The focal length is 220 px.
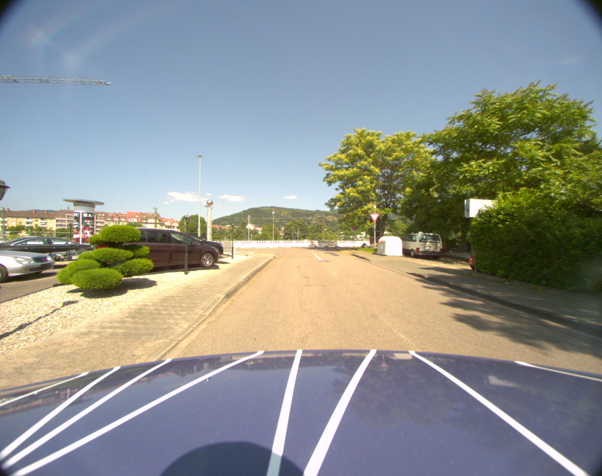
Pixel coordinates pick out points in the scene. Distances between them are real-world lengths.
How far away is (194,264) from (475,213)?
37.1 feet

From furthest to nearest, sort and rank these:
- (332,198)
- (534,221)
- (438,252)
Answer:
(332,198), (438,252), (534,221)

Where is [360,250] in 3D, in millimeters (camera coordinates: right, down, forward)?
(6584, 1415, 24122)

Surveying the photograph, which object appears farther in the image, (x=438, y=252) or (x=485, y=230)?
(x=438, y=252)

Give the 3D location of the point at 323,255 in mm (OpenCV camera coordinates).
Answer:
(2133, 1611, 20529)

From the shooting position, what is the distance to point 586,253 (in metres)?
5.14

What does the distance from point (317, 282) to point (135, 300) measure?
5478 mm

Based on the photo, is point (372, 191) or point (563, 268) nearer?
point (563, 268)

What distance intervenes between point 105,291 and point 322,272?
7.76m

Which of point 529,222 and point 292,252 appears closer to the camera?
point 529,222

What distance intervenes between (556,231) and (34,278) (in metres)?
17.2

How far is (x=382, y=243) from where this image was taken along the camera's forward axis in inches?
689

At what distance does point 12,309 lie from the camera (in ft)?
15.0

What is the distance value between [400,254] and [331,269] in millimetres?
8324

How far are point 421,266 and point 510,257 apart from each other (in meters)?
5.10

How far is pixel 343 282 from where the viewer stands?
824 cm

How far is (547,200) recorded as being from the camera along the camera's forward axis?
660cm

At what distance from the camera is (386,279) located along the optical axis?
8632 millimetres

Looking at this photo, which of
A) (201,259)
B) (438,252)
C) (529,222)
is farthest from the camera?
(438,252)

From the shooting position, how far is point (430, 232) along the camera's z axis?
1671cm

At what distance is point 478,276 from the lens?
8456mm

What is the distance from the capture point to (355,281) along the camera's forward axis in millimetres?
8361

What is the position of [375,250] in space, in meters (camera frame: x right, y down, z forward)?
(7.40, 1.25, 21.63)
